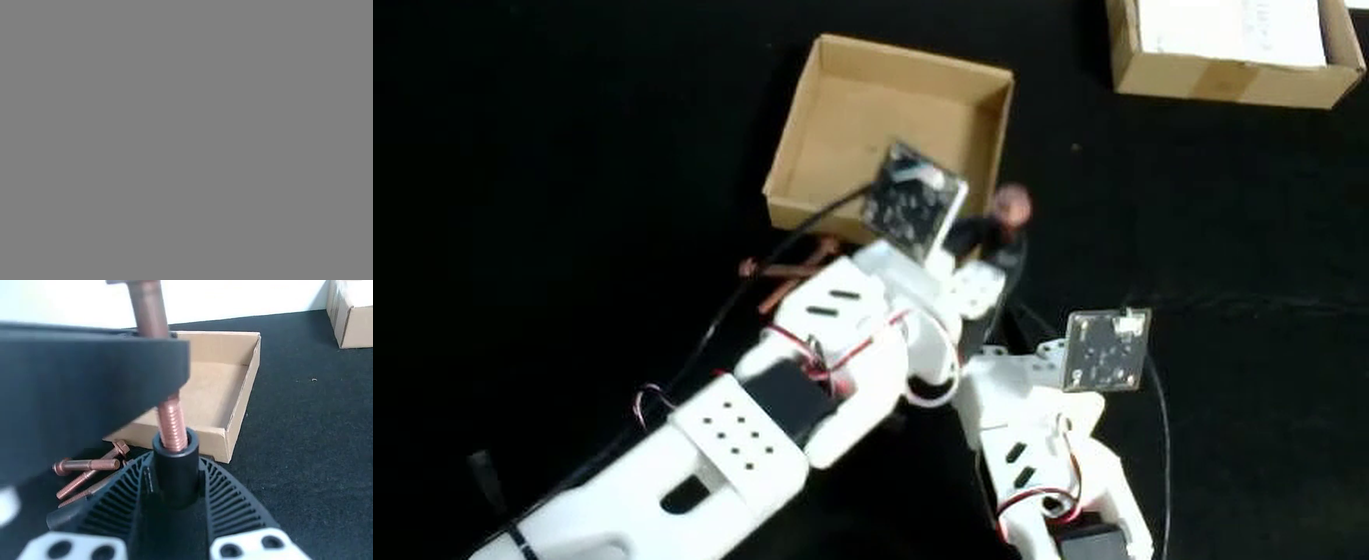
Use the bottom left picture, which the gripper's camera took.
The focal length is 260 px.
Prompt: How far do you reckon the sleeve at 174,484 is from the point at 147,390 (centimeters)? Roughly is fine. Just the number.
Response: 6

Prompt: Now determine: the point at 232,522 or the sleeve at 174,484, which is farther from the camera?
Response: sleeve at 174,484

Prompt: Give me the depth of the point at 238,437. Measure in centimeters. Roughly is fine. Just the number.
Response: 25

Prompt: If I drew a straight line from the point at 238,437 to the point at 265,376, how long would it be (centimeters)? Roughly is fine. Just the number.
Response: 10

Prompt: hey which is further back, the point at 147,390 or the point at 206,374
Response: point at 206,374

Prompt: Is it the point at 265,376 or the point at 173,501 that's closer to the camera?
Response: point at 173,501

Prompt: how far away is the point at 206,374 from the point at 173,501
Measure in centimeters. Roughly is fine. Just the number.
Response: 23

